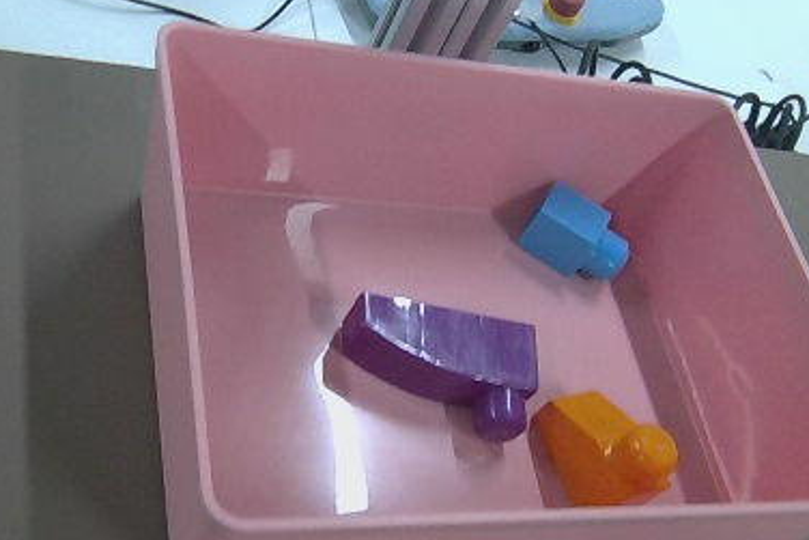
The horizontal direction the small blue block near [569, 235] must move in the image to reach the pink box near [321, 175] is left.
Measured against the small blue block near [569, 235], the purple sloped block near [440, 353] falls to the left in the image.
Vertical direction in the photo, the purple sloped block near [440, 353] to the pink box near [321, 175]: up.
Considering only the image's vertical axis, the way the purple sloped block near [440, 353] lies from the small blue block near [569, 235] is down.
